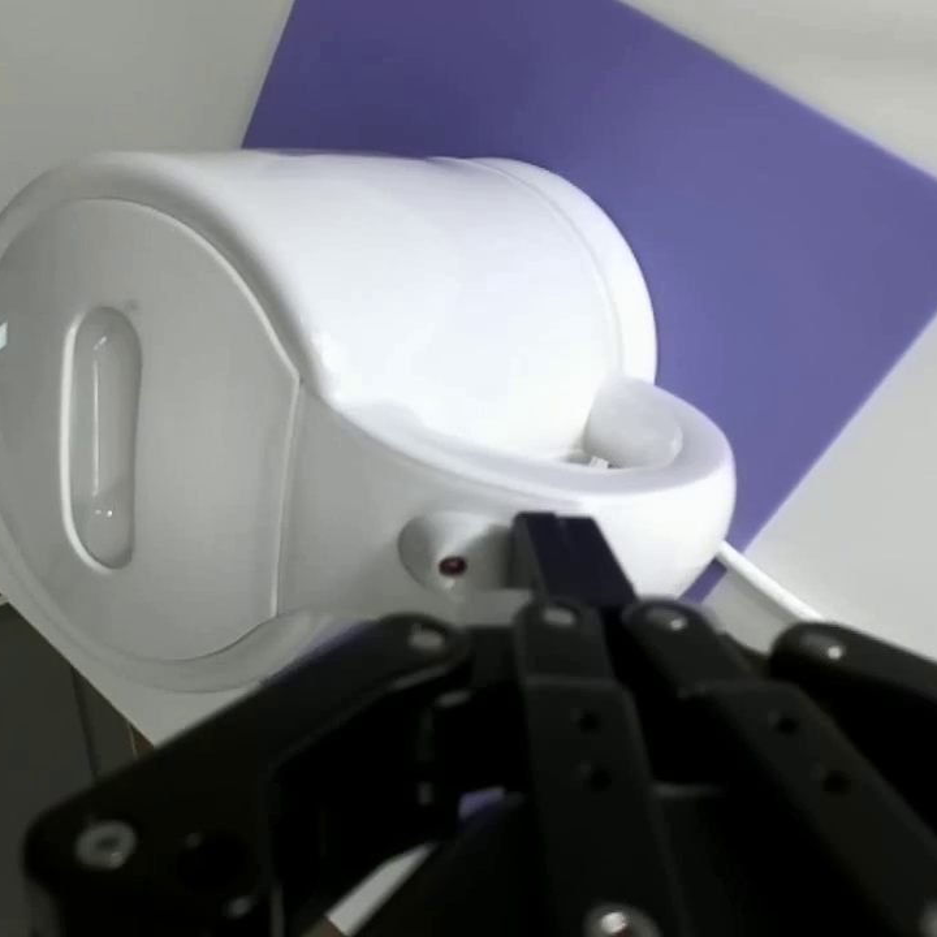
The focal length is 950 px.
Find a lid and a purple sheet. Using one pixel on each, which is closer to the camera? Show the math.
Lid: pixel (199, 431), depth ~ 20.1 cm
Purple sheet: pixel (761, 223), depth ~ 30.1 cm
Compare the depths: 20.1 < 30.1
Closer to the camera: lid
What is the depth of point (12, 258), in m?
0.222
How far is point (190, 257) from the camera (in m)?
0.193
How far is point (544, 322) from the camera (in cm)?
26.6
